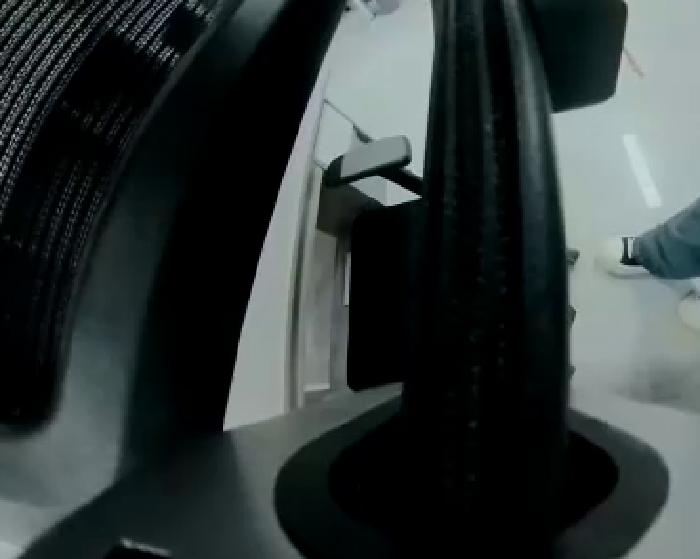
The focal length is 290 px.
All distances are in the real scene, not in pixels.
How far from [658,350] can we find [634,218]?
480 mm

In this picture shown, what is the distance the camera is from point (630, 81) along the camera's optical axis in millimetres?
658

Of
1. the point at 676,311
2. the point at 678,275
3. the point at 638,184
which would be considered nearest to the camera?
the point at 678,275

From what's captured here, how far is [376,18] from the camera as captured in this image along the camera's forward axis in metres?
2.035

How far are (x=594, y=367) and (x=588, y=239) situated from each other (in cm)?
46.7

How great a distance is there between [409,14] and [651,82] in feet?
6.362

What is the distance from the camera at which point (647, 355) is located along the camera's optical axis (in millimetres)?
600

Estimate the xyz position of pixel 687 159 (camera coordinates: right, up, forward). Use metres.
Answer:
(1.180, 0.413, 0.507)

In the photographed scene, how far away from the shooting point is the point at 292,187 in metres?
0.730

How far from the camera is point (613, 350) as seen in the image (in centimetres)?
68.8

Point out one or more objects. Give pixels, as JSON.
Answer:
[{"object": "ribbed rail", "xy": [479, 224]}]

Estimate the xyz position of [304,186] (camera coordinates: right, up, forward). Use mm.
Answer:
(-120, 226, 717)

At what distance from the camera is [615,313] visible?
0.696 meters

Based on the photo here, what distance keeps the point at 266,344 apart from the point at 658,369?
113.6 cm

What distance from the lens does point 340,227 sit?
113.2 centimetres

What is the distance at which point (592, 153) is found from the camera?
31.13 inches

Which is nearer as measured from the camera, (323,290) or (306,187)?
(306,187)

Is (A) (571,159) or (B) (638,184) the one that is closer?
(B) (638,184)
